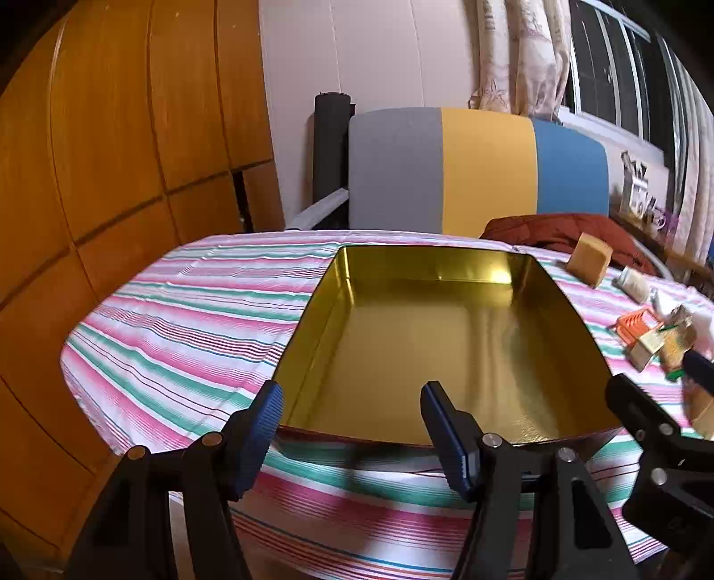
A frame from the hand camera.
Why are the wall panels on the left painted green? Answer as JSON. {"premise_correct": false, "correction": "The panels on the left are not green; they are orange-brown and look like wood."}
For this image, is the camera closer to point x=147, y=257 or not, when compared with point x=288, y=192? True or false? true
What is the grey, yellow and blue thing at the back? A padded chair or seat back
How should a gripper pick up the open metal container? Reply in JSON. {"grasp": "pinch one side wall at the rim", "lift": "slowly, keeping it level", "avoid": "scraping the shiny surface"}
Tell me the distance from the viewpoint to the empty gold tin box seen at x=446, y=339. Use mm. 274 millimetres
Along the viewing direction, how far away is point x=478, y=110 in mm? 761 millimetres
